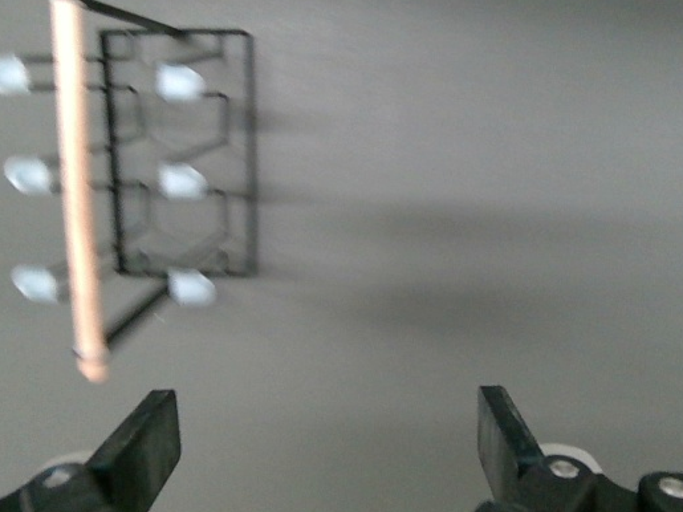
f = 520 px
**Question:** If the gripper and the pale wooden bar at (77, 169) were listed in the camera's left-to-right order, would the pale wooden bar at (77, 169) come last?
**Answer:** no

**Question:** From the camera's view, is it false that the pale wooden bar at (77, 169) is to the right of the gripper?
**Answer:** yes

